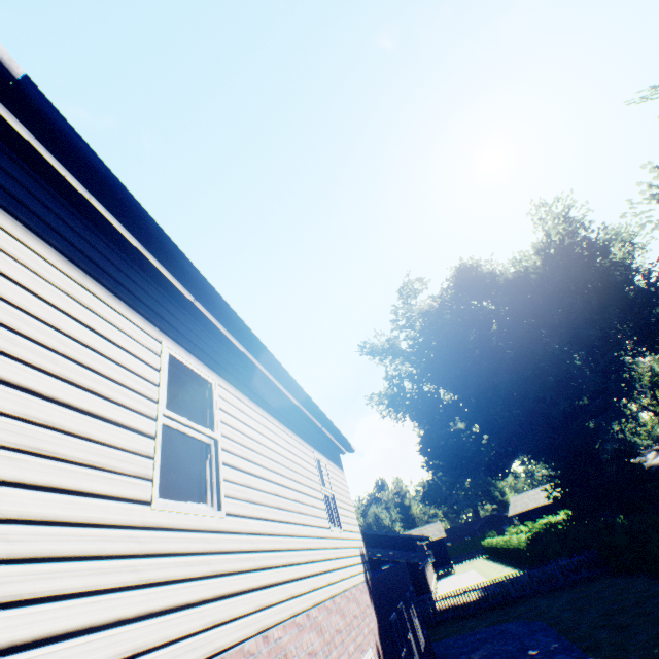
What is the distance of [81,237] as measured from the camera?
280 centimetres

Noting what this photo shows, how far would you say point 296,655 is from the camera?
3.62m

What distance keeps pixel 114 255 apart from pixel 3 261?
1118mm

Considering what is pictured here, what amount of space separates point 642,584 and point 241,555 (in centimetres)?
2168

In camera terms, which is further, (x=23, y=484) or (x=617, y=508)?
(x=617, y=508)

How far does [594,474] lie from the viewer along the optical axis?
81.6 feet

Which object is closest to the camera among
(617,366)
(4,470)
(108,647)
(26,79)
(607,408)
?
(4,470)

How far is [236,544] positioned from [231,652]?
2.61ft

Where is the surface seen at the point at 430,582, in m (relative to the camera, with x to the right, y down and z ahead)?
(8.93, 22.25, 29.00)

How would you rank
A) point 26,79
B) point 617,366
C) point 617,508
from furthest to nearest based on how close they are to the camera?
point 617,366 → point 617,508 → point 26,79

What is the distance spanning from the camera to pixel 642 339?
95.0ft

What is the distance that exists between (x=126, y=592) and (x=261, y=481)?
2.39 meters

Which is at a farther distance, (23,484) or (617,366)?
(617,366)

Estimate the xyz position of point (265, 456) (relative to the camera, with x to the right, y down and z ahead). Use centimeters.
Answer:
(-93, 184, 478)

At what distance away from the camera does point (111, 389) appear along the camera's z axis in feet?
8.22

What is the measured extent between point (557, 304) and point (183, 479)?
97.0ft

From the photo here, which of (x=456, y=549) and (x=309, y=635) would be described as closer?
(x=309, y=635)

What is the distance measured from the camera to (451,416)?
32250mm

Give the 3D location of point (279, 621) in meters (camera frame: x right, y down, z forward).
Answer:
(-0.54, 3.15, 3.56)

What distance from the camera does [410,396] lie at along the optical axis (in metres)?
34.3

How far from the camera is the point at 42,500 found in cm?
177

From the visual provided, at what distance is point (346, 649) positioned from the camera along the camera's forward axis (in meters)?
5.06

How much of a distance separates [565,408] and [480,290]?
1255 cm
